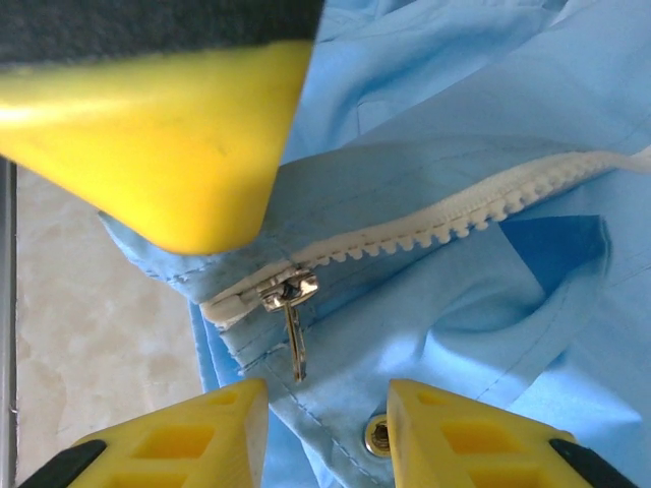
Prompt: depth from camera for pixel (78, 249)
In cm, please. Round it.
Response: That's 22 cm.

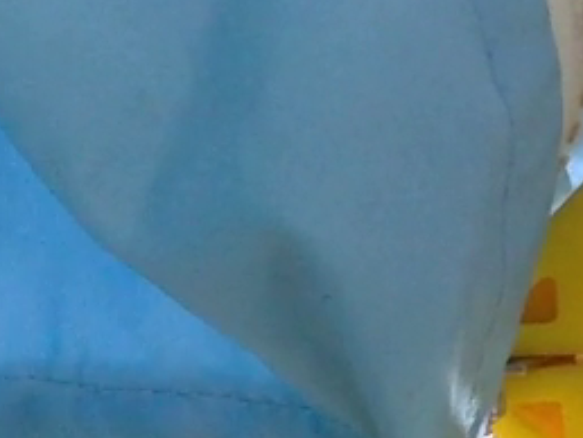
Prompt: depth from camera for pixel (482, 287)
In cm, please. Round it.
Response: That's 8 cm.

